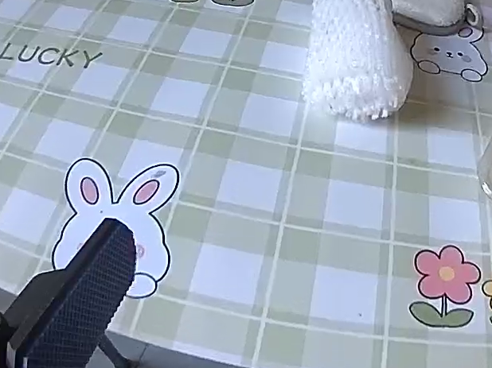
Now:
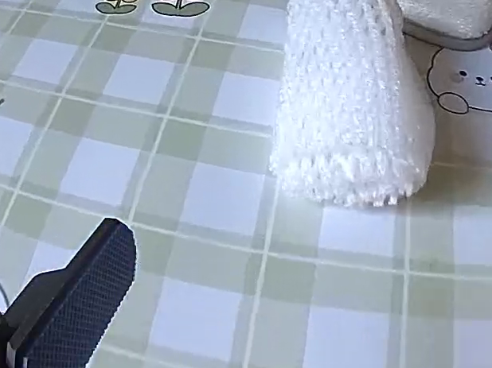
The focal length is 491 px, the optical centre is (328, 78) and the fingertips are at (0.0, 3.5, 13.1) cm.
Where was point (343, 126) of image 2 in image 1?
[352, 58]
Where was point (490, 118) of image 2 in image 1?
[456, 78]
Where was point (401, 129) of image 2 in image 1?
[389, 62]
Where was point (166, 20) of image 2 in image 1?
[223, 7]
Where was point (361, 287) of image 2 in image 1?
[364, 170]
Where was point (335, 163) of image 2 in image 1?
[347, 83]
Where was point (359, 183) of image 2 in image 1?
[362, 96]
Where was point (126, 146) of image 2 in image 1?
[200, 82]
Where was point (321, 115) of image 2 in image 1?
[338, 54]
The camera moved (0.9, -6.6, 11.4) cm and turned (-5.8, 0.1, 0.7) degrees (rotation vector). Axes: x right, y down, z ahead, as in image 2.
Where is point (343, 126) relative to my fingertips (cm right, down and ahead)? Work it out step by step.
In image 1: (352, 58)
Lens distortion: small
Without the rotation = (352, 58) rotated by (5.8, -0.1, -0.7) degrees = (351, 8)
Parallax in y = 8 - 126 = -118 px
Pixels from centre = 8 - 78 = -70 px
Depth = (focal length · move down - pixels from centre · move ahead) / parallax = (491 · (-6.6) - (-70) · 11.4) / (-118) = (-3240.6 - (-798)) / (-118) = -2442.6 / (-118) = 20.7 cm
Right of the camera = (x - centre x) · depth / focal length = (343 - 328) · 20.7 / 491 = 0.6 cm
Down from the camera = (y - centre y) · depth / focal length = (126 - 78) · 20.7 / 491 = 2.0 cm
Offset = (right, down, depth) - fingertips = (0.6, 2.0, 20.7) - (0.0, 3.5, 13.1) = (0.6, -1.5, 7.6) cm
If I closed now, would that point be between the fingertips? no
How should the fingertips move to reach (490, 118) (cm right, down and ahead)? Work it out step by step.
In image 1: (456, 78)
Lens distortion: small
Without the rotation = (456, 78) rotated by (5.8, -0.1, -0.7) degrees = (455, 27)
Parallax in y = 27 - 118 = -91 px
Pixels from centre = 27 - 78 = -51 px
Depth = (focal length · move down - pixels from centre · move ahead) / parallax = (491 · (-6.6) - (-51) · 11.4) / (-91) = (-3240.6 - (-581.4)) / (-91) = -2659.2 / (-91) = 29.2 cm
Right of the camera ≈ 10.0 cm
Down from the camera ≈ 2.5 cm
Offset = (right, down, depth) - fingertips = (10.0, 2.5, 29.2) - (0.0, 3.5, 13.1) = (10.0, -1.0, 16.1) cm
If I closed now, would that point be between the fingertips? no
